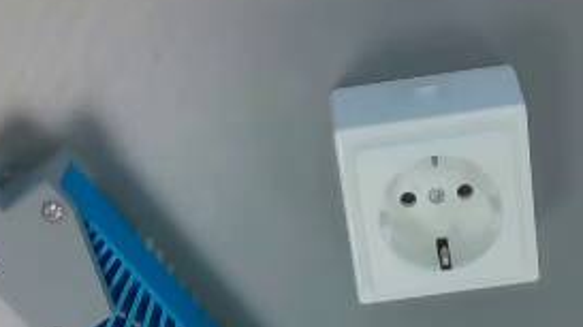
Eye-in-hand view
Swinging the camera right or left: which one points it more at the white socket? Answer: Right.
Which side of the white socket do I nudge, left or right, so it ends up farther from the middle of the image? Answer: Left.
